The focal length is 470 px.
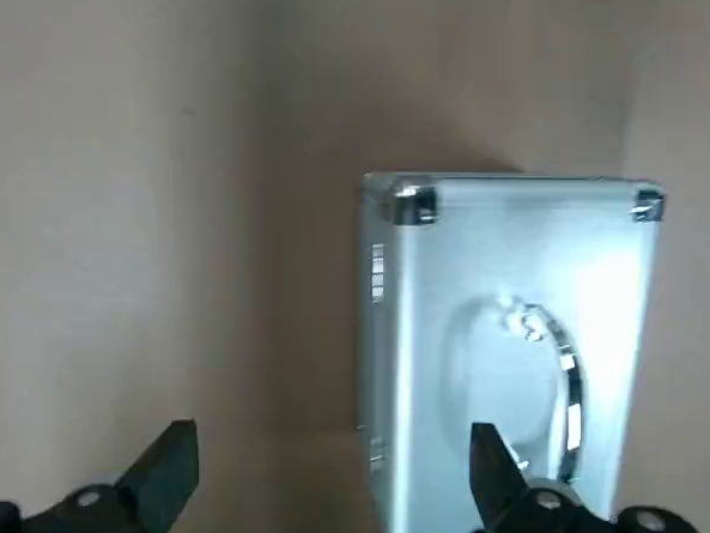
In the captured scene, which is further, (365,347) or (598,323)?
(365,347)

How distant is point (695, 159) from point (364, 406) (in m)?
0.380

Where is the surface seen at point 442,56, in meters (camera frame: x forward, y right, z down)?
(0.381, 0.071, -0.171)

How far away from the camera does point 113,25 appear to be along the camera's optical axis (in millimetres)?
352

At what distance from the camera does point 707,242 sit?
0.443m

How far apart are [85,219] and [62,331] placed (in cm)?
10.1

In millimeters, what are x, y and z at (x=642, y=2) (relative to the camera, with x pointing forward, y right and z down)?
(388, 240, -220)

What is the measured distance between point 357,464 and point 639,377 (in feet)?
0.996

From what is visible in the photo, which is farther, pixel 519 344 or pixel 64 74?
pixel 64 74

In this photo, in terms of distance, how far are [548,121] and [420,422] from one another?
0.927 ft

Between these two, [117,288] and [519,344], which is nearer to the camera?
[519,344]

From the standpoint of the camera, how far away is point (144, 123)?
0.370 metres

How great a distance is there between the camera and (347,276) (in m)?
0.414

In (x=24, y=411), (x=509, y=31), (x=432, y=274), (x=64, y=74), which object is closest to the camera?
(x=432, y=274)

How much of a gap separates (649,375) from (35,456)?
0.604 metres

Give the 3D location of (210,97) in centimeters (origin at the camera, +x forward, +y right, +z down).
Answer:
(37.0, -11.4, -13.3)

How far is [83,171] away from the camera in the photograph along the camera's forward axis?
37.3 centimetres

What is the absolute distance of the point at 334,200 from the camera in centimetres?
39.8

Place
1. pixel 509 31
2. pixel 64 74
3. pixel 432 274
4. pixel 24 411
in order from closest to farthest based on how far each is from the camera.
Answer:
pixel 432 274
pixel 64 74
pixel 509 31
pixel 24 411

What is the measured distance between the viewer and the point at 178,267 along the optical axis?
398 millimetres

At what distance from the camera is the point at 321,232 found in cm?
40.4

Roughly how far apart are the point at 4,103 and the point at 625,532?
1.485ft

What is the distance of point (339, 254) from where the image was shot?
0.409 metres
